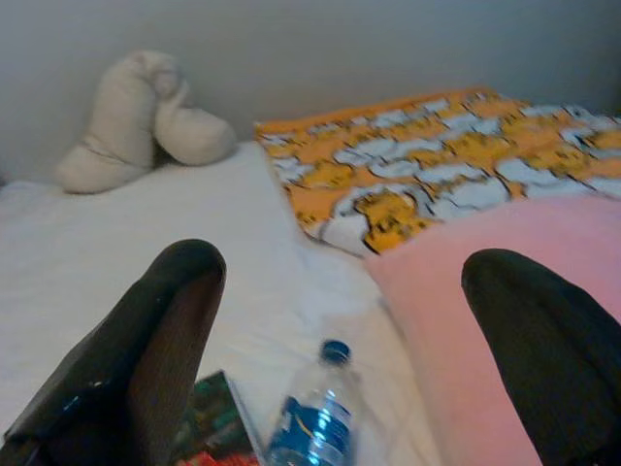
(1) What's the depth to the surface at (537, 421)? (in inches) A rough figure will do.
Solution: 3
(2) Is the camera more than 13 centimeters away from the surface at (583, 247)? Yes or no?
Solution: Yes.
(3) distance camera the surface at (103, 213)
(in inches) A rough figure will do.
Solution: 34
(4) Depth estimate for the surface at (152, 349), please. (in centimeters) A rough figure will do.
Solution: 6
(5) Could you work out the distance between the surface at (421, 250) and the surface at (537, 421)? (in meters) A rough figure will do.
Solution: 0.30
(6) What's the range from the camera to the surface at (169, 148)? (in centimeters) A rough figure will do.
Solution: 104
